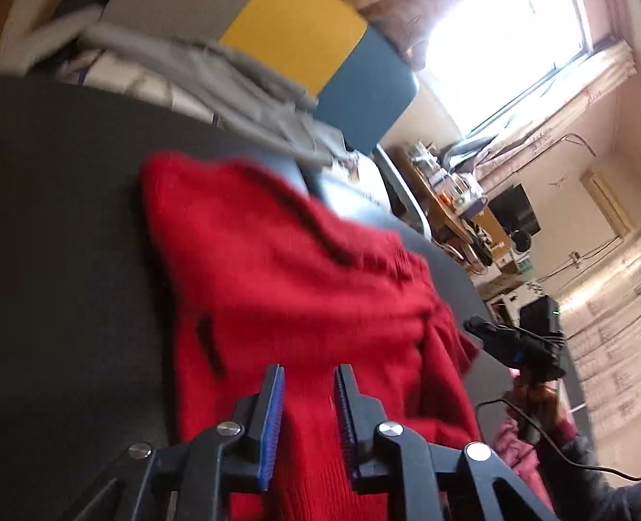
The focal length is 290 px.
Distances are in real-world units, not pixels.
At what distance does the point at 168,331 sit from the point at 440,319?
389mm

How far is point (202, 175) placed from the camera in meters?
0.243

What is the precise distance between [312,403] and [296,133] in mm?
726

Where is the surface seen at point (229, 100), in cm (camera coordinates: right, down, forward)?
(-20.4, -37.8, 58.6)

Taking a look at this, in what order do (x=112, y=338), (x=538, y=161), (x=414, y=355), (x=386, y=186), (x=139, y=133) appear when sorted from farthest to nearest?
(x=538, y=161)
(x=386, y=186)
(x=414, y=355)
(x=139, y=133)
(x=112, y=338)

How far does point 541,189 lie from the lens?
231.4 centimetres

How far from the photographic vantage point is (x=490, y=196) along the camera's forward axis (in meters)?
2.294

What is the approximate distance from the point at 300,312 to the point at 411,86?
45.99 inches

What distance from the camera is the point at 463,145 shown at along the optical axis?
5.339 ft

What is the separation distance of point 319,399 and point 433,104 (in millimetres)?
1662

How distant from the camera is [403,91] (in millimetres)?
1016

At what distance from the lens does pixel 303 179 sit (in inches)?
18.17

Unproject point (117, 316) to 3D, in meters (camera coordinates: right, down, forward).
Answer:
(-0.132, 0.033, 0.155)

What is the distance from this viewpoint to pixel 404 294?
378 mm

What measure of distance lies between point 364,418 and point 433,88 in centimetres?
167.1

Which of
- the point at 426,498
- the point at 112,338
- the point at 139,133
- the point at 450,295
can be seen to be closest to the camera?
the point at 426,498

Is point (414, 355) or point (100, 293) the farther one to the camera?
point (414, 355)

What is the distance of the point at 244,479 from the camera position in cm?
5.8

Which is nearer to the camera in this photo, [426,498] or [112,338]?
[426,498]

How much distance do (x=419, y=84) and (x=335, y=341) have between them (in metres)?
1.496

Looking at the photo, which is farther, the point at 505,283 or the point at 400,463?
the point at 505,283

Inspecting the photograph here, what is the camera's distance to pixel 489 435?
0.442m

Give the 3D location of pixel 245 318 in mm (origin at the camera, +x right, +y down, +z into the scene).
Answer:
(-50, 38, 189)
